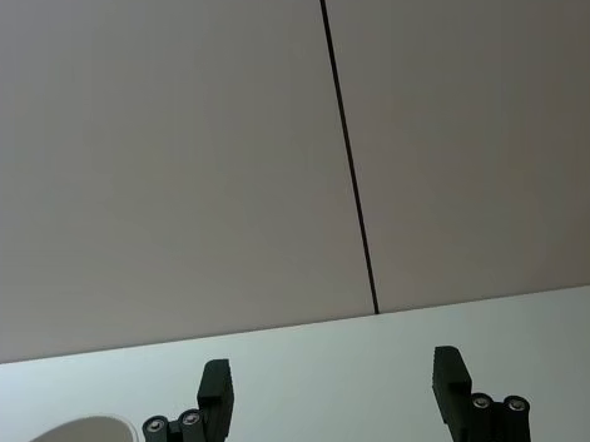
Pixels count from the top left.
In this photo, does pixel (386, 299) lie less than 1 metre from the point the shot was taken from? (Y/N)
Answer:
Y.
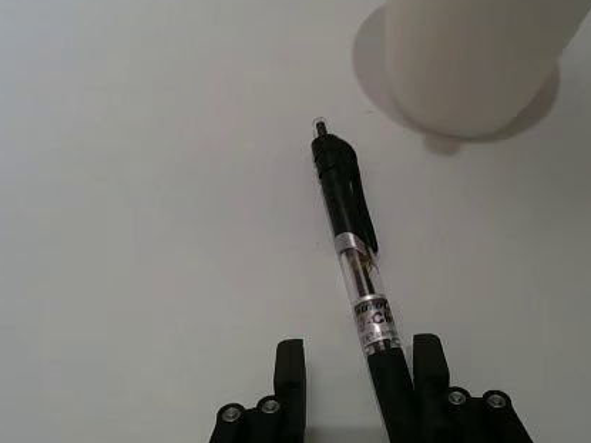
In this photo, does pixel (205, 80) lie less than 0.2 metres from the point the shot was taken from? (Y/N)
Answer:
N.
